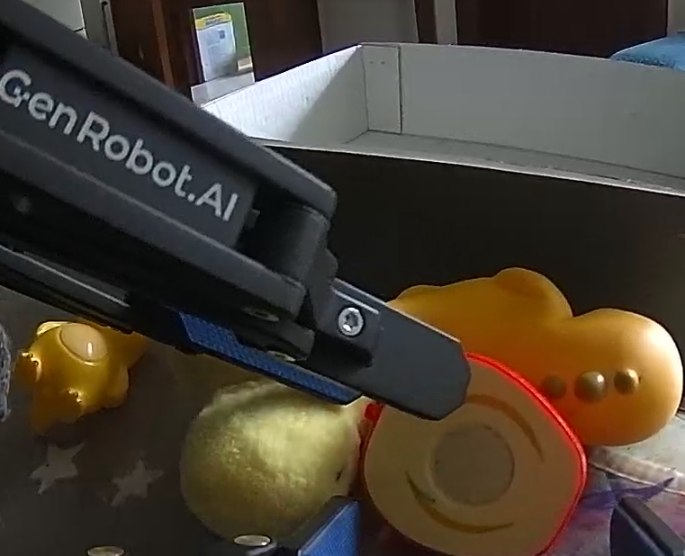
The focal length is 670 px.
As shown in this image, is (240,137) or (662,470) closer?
(240,137)

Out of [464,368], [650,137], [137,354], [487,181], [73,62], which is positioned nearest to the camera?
[73,62]

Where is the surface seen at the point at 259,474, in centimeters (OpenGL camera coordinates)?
(-2.2, -4.8, -16.0)

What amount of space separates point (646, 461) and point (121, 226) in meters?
0.175

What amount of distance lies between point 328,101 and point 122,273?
376mm

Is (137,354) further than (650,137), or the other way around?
(650,137)

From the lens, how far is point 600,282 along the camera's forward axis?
0.218 m

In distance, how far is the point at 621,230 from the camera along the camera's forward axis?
0.672 feet

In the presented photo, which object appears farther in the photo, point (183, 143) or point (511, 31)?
point (511, 31)

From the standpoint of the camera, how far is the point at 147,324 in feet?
0.523

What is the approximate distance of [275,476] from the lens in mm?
161

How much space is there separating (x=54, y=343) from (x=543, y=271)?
0.602 feet

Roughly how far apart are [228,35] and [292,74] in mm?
4049

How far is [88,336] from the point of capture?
0.822 feet

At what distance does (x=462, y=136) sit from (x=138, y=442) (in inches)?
11.60

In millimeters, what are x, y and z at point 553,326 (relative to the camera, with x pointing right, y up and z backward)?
(59, -13, -181)

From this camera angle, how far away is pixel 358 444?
179 mm

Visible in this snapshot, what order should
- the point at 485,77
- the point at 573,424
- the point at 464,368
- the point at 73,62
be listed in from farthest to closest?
the point at 485,77 > the point at 573,424 > the point at 464,368 > the point at 73,62

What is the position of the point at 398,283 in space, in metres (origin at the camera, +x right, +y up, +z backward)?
(0.023, -0.002, -0.275)

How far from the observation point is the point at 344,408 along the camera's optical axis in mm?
179

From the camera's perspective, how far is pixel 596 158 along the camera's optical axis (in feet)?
1.265

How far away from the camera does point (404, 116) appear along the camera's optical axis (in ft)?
1.494

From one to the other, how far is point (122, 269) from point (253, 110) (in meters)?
0.325
